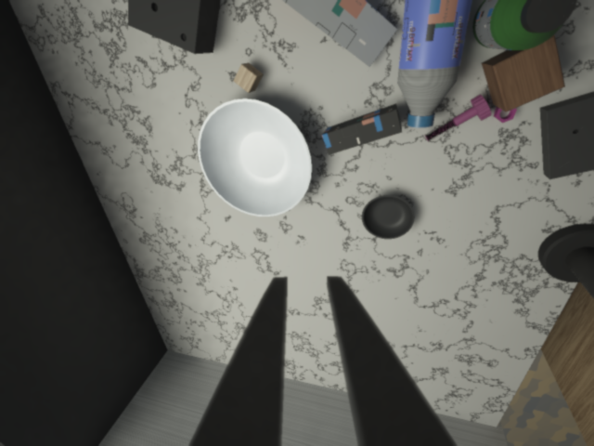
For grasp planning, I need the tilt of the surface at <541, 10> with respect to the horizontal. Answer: ~0 degrees
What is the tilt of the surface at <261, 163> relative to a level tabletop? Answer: ~0 degrees
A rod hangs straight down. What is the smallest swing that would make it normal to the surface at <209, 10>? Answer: ~90 degrees
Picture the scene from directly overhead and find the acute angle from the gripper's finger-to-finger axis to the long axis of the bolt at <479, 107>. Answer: ~37 degrees
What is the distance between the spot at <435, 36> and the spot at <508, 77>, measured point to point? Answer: ~8.7 cm
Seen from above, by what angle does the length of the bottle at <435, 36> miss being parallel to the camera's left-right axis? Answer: ~86 degrees
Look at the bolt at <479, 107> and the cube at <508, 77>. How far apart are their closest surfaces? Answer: ~0.9 cm
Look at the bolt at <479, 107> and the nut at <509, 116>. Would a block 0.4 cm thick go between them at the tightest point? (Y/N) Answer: Y
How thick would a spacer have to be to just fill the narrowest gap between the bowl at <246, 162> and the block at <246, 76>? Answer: ~1.3 cm
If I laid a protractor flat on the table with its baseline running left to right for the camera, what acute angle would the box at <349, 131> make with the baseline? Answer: ~22 degrees
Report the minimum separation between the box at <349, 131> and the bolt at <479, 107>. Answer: ~3.1 cm
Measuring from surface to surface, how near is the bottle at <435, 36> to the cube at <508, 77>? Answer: ~2.8 cm
